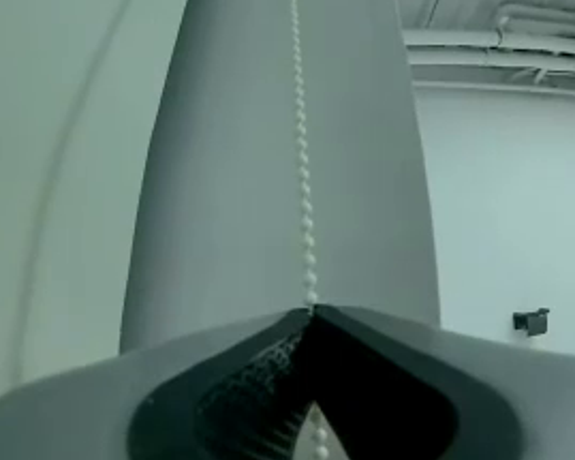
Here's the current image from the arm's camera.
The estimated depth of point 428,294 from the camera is 19.3 cm.
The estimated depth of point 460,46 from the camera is 141.1 cm.
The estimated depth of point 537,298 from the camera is 158.2 cm.
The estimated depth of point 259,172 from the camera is 21.3 cm.
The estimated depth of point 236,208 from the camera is 21.0 cm.
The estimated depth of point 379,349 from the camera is 8.4 cm.
